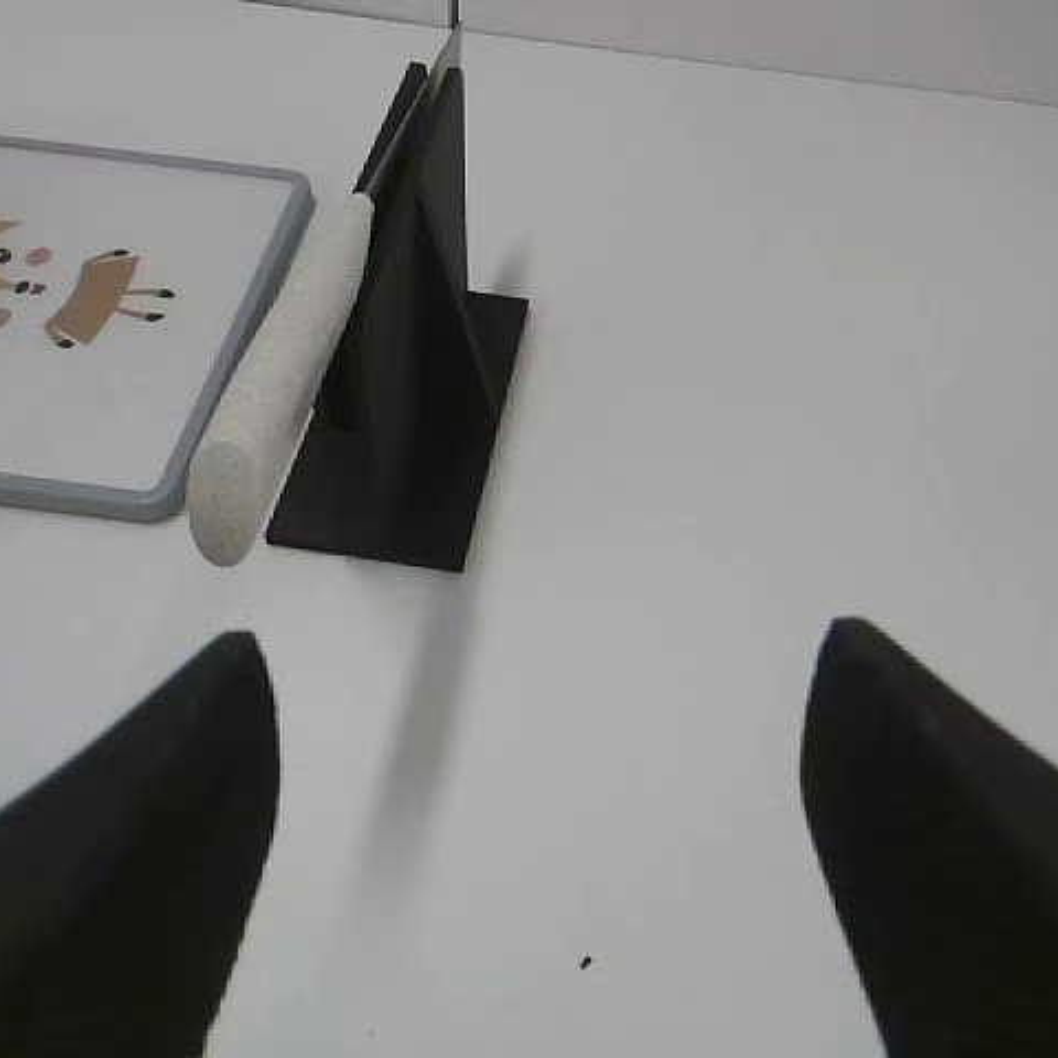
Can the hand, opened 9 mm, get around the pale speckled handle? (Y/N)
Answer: N
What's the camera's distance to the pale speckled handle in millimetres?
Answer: 258 mm
